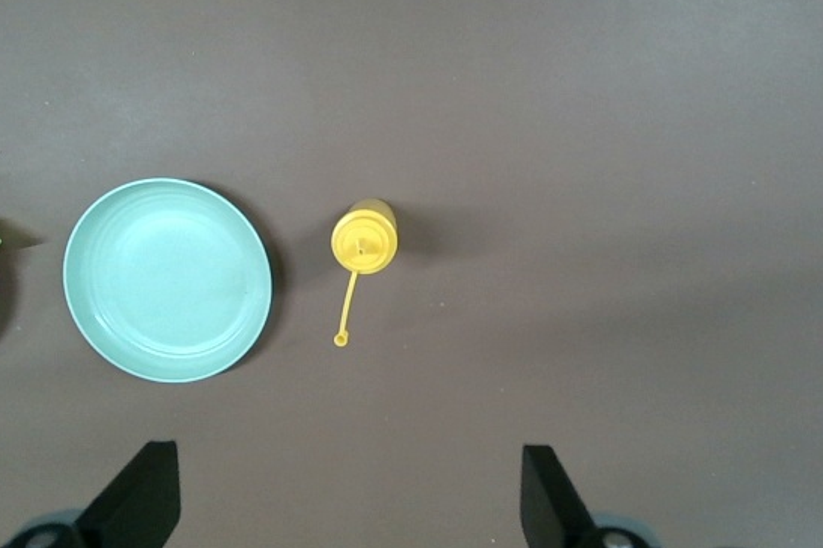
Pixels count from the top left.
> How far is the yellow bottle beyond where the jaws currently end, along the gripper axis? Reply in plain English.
I'd say 25.6 centimeters.
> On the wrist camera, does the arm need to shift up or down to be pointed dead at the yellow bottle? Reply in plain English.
Camera frame says up.
